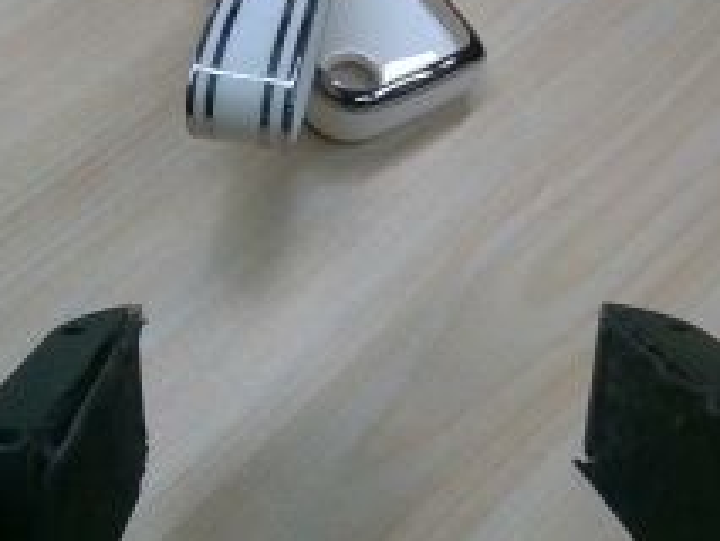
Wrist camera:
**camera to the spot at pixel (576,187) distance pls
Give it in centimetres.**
About 16.1 cm.

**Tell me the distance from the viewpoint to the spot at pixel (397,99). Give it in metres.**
About 0.151 m.

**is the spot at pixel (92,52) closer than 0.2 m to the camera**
Yes.

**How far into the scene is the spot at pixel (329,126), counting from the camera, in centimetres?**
About 15.3 cm.

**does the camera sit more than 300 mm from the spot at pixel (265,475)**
No.

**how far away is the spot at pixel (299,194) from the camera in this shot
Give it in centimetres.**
About 15.3 cm.

